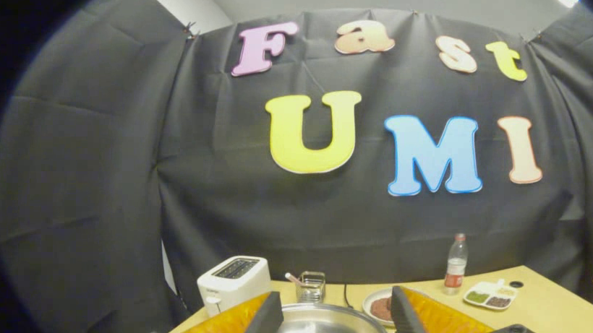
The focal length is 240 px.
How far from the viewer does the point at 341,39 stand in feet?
2.815

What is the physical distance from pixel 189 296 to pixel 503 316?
1243mm

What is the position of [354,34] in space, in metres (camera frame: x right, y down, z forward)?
(0.225, -0.680, 0.849)

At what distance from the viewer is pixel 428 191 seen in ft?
2.337

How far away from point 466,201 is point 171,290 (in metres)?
1.295

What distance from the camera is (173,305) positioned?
748mm

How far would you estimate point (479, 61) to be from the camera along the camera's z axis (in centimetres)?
69.6

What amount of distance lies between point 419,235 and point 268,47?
42.90 inches

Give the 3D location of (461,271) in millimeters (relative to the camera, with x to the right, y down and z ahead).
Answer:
(513, 365, 516)

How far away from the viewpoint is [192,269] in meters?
0.843

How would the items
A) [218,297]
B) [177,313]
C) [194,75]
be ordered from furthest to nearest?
[194,75], [177,313], [218,297]

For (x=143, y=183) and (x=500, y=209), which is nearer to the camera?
(x=500, y=209)

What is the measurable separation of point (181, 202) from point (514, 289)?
1.335 metres

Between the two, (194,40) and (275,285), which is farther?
(194,40)

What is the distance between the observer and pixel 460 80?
2.342 ft

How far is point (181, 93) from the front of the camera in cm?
98.0

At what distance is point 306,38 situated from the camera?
0.892m

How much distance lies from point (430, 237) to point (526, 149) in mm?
623

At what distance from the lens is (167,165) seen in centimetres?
93.3

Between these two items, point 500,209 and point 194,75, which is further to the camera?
point 194,75

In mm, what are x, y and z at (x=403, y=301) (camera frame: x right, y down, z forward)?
(59, 87, 100)

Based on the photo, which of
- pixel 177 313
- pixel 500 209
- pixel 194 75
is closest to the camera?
pixel 500 209

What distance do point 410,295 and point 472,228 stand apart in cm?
81.0
